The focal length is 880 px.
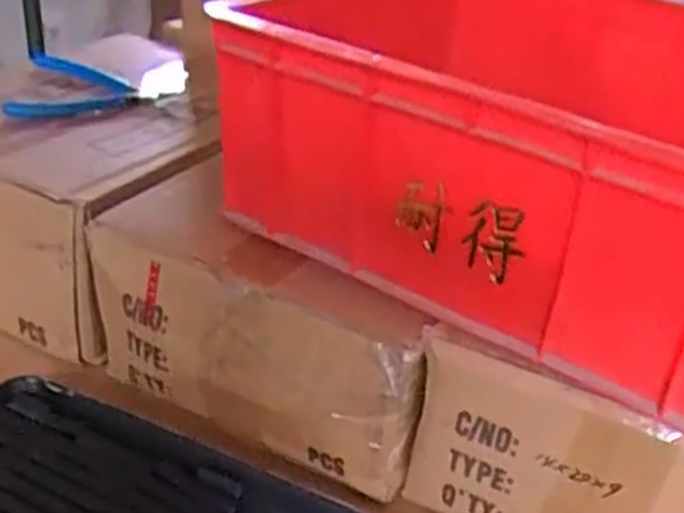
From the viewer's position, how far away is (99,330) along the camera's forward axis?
676mm

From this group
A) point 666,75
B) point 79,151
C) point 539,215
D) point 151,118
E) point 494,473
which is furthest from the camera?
point 151,118

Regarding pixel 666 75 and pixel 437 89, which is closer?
pixel 437 89

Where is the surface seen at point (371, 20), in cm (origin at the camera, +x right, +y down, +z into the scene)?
(2.1, -16.6, 66.0)

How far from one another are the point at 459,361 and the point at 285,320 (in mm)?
119

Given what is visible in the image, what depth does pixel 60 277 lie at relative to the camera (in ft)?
2.189

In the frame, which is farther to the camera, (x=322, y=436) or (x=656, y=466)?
(x=322, y=436)

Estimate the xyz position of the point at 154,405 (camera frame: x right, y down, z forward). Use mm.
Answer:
(-141, 112, 654)

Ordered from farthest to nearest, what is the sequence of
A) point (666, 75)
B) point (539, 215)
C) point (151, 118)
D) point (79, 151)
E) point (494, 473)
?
point (151, 118), point (79, 151), point (666, 75), point (494, 473), point (539, 215)

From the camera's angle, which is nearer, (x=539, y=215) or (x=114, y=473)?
(x=539, y=215)

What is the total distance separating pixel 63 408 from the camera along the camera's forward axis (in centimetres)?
62.4

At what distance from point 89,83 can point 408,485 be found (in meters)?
0.491

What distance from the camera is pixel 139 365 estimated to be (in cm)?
65.0

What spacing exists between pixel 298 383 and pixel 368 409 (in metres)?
0.053

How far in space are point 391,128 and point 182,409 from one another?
0.267 metres

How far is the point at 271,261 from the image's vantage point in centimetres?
58.7

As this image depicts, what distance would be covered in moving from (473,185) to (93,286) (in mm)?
306

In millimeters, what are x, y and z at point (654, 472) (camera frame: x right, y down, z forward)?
(173, 119, 478)

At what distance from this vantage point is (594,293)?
46.6 centimetres

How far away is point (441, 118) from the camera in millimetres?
494

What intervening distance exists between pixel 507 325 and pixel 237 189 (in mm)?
221

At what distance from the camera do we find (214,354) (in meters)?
0.604

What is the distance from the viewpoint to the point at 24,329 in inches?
27.68
